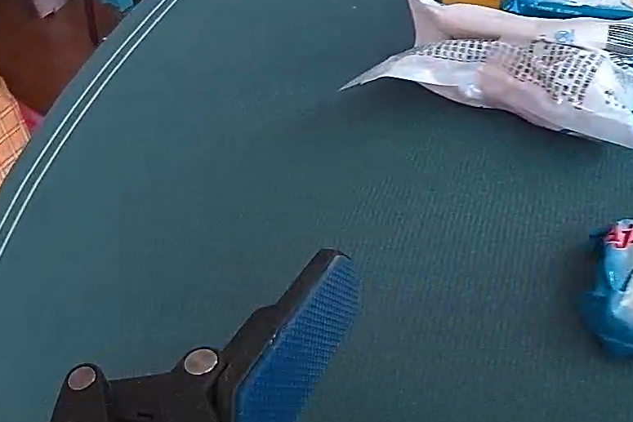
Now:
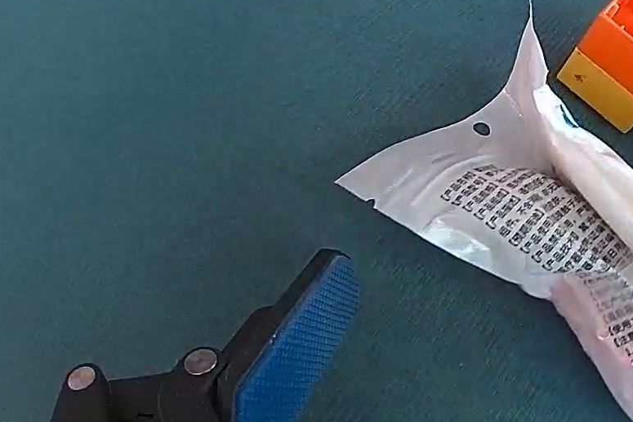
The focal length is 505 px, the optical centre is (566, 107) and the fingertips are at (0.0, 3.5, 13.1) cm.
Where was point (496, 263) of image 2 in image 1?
[437, 75]
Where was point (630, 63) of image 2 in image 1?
out of view
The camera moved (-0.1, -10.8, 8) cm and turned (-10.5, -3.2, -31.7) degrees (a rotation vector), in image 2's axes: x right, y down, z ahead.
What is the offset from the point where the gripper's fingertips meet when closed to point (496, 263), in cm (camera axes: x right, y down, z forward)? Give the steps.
Same point in image 1: (437, 75)
Lens distortion: small
Corrected for the turn = (437, 75) rotated by (10.5, 3.2, 31.7) degrees = (523, -73)
Parallax in y = -73 - 263 = -336 px
Pixels from centre = -73 - 107 = -180 px
Depth = (focal length * move down - pixels from centre * move ahead) / parallax = (505 * (-10.8) - (-180) * 8) / (-336) = (-5454 - (-1440)) / (-336) = -4014 / (-336) = 11.9 cm
Right of the camera = (x - centre x) * depth / focal length = (496 - 566) * 11.9 / 505 = -1.6 cm
Down from the camera = (y - centre y) * depth / focal length = (263 - 107) * 11.9 / 505 = 3.7 cm
From the fingertips = (right, down, depth) - fingertips = (-1.6, 3.7, 11.9) - (0.0, 3.5, 13.1) = (-1.6, 0.2, -1.2) cm
Between the fingers? yes
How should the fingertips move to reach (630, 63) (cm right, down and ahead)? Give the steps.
Same point in image 1: out of view, so can't triangulate
Depth: about 15.4 cm
Right of the camera = (x - centre x) * depth / focal length = (630 - 566) * 15.4 / 505 = 2.0 cm
Down from the camera = (y - centre y) * depth / focal length = (63 - 107) * 15.4 / 505 = -1.3 cm
From the fingertips = (right, down, depth) - fingertips = (2.0, -1.3, 15.4) - (0.0, 3.5, 13.1) = (2.0, -4.8, 2.3) cm
Between the fingers? no
